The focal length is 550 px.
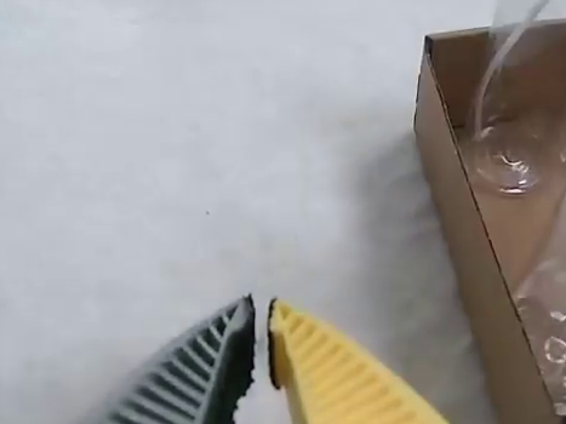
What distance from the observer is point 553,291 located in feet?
0.654

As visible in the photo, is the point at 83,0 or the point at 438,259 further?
the point at 83,0

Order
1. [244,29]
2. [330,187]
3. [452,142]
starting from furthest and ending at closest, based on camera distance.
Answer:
[244,29], [330,187], [452,142]

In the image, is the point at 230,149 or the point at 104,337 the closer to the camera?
the point at 104,337

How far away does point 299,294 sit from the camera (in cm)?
21.0

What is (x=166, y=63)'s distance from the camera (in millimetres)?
298

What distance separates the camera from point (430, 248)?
21.7 centimetres

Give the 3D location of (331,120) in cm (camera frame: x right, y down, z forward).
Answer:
(2.3, -4.4, 26.3)

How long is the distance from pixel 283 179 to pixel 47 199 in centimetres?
10.6

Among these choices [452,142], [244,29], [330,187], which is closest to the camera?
[452,142]

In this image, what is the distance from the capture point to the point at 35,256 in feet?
0.757

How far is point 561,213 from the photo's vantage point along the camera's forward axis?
0.715ft

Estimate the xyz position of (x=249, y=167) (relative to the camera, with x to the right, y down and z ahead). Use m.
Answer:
(-0.015, -0.020, 0.249)

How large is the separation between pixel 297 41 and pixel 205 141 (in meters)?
0.084

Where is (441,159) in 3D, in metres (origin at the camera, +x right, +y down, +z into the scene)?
(0.060, -0.020, 0.204)

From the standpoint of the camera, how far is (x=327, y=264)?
0.217 m

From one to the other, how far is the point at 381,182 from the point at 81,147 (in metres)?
0.144

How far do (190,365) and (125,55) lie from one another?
9.67 inches

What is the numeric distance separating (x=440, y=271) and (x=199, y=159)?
0.392ft

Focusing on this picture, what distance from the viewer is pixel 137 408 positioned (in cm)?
8.9

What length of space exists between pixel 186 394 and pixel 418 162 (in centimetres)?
17.7

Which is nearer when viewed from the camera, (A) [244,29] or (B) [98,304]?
(B) [98,304]

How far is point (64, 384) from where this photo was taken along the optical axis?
0.198 metres
